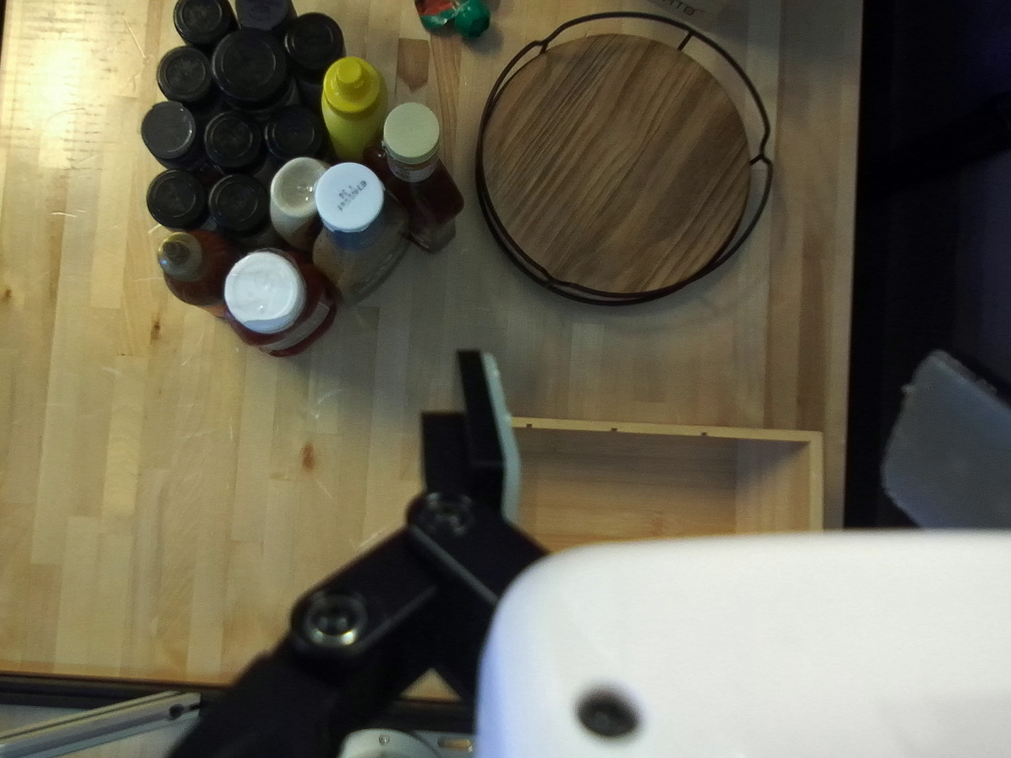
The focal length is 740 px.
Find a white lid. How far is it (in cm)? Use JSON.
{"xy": [263, 285], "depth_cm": 49.4}
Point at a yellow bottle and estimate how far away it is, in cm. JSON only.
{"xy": [352, 83], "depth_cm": 49.9}
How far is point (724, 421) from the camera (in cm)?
63.6
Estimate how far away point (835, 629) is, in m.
0.076
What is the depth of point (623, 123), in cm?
62.7
